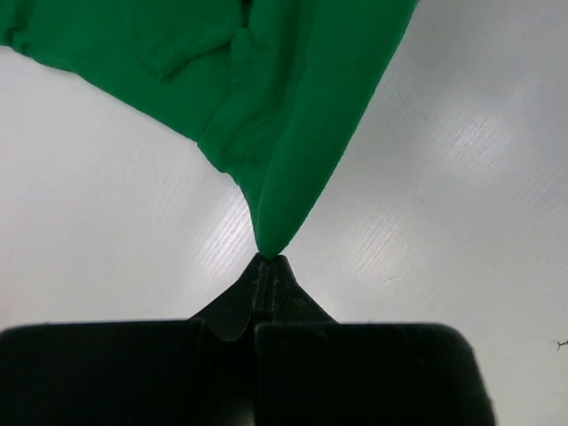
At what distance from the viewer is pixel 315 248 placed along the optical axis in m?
0.296

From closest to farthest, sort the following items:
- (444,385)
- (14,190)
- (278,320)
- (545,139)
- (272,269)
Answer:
(444,385) → (278,320) → (272,269) → (545,139) → (14,190)

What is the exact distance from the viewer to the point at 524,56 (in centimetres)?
24.7

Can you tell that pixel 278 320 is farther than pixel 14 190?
No

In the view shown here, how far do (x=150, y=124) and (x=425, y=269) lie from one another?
258mm

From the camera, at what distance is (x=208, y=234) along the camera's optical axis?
30.2 cm

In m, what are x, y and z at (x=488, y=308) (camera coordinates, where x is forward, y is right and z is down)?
(0.295, 0.173, 0.077)

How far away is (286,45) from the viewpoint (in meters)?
0.245

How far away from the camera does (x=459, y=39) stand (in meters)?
0.248

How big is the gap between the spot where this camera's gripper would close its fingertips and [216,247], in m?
0.164

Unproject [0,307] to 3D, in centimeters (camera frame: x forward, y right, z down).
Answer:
(34.1, -28.4, 8.9)

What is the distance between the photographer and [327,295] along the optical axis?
0.306 m

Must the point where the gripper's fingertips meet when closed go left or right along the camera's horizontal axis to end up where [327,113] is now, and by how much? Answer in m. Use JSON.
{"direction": "right", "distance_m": 0.029}

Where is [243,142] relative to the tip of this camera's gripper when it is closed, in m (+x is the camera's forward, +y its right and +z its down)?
(0.116, -0.027, -0.074)

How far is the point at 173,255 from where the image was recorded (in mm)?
309

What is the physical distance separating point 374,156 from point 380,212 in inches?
1.79

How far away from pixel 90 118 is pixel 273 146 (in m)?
0.158

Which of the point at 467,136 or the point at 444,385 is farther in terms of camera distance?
the point at 467,136

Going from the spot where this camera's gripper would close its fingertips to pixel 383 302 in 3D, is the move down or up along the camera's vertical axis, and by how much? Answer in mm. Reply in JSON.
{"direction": "down", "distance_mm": 57}

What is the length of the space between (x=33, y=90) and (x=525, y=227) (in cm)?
41.8

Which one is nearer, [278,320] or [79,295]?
[278,320]

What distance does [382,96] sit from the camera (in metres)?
0.262

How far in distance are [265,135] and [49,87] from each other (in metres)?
0.187

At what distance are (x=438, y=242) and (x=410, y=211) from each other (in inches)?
1.42

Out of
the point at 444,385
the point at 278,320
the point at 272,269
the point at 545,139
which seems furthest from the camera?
the point at 545,139

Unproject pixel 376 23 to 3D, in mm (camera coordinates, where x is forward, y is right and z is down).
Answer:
(206, 54, -117)

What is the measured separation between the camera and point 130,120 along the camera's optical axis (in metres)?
0.284
